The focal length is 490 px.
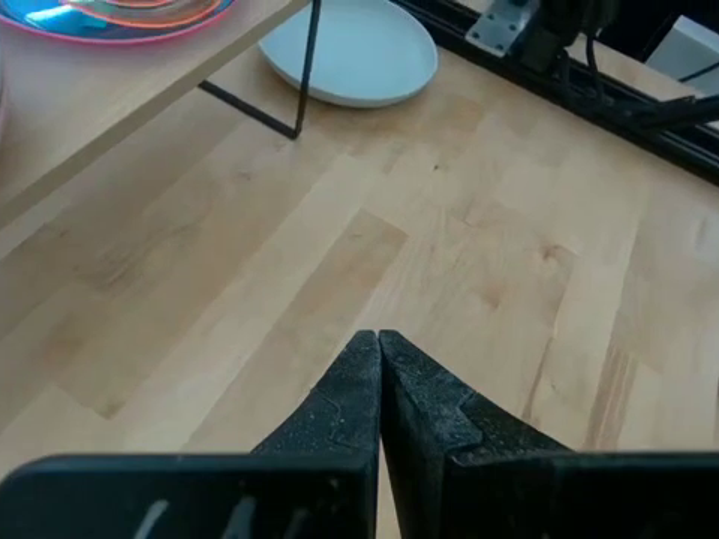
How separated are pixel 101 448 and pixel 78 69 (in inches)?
8.44

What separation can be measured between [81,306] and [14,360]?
0.169ft

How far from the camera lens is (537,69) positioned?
1.861 feet

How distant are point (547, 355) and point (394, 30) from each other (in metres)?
0.393

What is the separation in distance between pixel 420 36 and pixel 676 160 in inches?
12.56

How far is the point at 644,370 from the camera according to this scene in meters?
0.399

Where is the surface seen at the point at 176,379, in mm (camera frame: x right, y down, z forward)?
(-121, 73, 314)

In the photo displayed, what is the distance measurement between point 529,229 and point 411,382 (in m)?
0.408

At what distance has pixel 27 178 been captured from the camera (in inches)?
7.99

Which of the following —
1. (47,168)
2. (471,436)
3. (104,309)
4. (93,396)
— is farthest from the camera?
(104,309)

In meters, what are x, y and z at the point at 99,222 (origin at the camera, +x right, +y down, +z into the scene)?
(-0.200, -0.036, 0.363)

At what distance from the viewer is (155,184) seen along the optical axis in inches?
15.46

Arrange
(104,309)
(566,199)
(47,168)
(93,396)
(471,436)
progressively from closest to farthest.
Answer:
(471,436)
(47,168)
(93,396)
(104,309)
(566,199)

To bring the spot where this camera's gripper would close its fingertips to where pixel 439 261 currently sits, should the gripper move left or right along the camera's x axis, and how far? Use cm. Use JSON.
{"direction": "right", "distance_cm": 6.2}

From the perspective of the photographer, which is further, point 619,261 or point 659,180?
point 659,180

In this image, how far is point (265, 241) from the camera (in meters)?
0.386

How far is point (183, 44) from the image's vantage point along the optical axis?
10.59 inches

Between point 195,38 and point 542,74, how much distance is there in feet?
1.423

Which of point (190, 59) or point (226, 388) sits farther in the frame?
point (226, 388)

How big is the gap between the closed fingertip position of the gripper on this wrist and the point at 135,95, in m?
0.209

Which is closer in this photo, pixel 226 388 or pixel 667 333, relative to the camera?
pixel 226 388

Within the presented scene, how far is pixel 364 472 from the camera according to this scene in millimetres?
36

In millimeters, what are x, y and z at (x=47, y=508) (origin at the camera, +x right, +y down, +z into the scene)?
(-23, 17, 34)

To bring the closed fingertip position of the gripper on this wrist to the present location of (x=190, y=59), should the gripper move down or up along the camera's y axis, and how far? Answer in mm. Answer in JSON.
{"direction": "up", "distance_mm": 137}

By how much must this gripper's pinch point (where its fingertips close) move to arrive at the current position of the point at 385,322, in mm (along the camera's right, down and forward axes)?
(14, 20, 261)

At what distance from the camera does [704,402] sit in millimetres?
395

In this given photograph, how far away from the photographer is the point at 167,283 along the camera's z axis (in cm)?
34.8
